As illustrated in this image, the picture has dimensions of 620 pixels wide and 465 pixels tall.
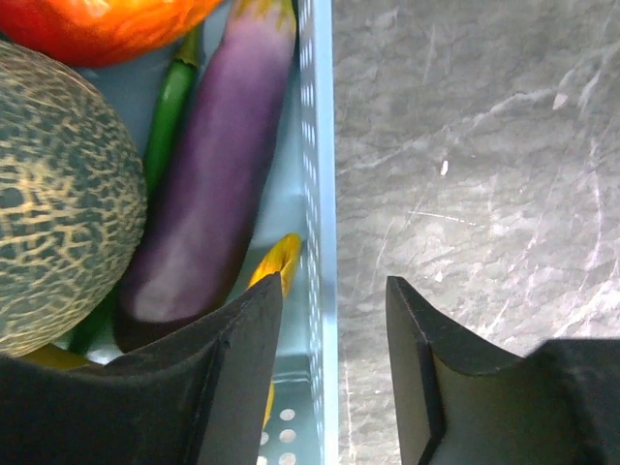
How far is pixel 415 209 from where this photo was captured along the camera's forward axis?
0.240 m

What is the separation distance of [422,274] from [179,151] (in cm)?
15.3

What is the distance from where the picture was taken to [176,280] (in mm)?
194

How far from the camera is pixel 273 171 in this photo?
0.221 metres

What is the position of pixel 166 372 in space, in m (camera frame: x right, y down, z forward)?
(-0.021, 0.021, 0.064)

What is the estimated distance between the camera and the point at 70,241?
137 mm

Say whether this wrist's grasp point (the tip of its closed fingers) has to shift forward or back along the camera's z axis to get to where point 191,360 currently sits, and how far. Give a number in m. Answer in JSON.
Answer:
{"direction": "back", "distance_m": 0.075}

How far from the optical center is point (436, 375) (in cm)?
6.3

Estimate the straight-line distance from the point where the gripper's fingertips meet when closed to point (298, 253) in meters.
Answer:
0.064

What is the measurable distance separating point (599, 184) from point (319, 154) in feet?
0.646

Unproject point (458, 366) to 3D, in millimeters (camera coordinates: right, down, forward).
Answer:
(24, 21, 65)

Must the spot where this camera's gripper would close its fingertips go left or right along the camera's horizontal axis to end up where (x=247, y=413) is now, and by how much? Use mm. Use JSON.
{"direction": "left", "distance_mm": 24}

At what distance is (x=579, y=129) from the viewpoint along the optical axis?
0.750 feet

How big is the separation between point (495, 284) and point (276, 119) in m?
0.169

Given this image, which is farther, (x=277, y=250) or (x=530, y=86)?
(x=530, y=86)

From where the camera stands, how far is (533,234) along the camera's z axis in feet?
0.811

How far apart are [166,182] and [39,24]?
70mm

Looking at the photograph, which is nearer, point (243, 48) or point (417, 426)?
point (417, 426)

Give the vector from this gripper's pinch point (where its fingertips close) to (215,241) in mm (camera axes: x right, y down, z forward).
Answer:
(-51, -14, 44)

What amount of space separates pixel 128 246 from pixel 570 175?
0.238 metres

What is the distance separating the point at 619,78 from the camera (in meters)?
0.221

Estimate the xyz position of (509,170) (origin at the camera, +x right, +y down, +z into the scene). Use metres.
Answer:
(0.116, -0.036, 0.235)

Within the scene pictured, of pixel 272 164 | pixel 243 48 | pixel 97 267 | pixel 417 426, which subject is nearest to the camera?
pixel 417 426

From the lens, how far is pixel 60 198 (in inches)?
5.23

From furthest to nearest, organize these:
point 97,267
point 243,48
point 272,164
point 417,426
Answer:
1. point 272,164
2. point 243,48
3. point 97,267
4. point 417,426

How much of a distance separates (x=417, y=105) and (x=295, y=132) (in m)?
0.068

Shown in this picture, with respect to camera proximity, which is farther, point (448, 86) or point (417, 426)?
point (448, 86)
